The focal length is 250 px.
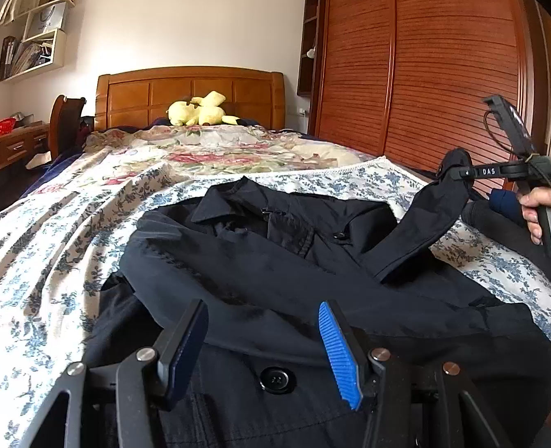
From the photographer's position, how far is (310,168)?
2.732ft

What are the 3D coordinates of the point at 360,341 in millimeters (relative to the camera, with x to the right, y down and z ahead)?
(32, 43, 82)

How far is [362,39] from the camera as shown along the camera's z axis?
111.3cm

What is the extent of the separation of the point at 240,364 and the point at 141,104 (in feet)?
6.05

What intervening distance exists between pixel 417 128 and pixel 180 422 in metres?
1.21

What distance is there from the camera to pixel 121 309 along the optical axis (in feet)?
0.64

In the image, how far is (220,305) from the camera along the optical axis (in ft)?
0.65

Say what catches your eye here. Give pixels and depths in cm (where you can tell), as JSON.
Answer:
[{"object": "flowered bedspread", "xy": [21, 263]}, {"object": "dark coat", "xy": [287, 279], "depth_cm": 27.8}, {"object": "black button", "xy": [277, 380], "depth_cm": 15.7}]

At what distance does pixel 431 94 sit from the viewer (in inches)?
32.22

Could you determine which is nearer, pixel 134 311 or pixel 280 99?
pixel 134 311

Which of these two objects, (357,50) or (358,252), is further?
(357,50)

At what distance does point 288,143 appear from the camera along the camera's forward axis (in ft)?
4.24

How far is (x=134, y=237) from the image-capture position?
26.4 centimetres

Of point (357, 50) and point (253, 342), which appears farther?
point (357, 50)

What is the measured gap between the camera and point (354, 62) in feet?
4.02

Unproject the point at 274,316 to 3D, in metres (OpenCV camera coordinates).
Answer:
(-0.001, 0.077, 0.200)

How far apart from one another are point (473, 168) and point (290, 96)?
6.592 feet

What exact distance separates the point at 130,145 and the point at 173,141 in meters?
0.25
